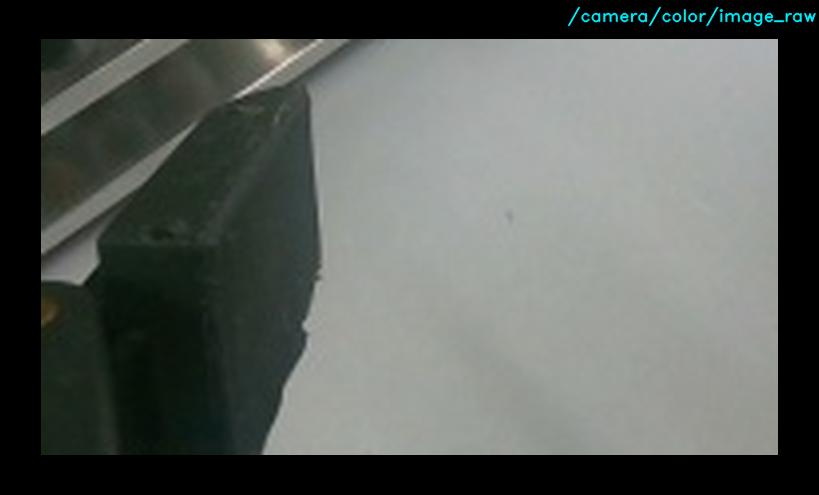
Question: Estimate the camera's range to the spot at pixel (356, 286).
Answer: 7.9 inches.

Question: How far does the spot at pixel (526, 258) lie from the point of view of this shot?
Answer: 7.8 inches.

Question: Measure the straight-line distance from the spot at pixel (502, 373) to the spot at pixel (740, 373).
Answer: 1.9 inches.

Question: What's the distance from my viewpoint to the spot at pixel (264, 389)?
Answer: 3.4 inches.

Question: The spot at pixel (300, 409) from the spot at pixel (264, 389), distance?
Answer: 4.1 inches.

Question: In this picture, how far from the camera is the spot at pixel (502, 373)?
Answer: 7.3 inches.

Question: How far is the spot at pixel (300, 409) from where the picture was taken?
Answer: 7.4 inches.

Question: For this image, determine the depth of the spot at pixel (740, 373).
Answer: 6.9 inches.

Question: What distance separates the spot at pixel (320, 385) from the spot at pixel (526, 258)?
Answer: 2.1 inches.

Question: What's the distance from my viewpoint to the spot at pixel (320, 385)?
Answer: 7.5 inches.

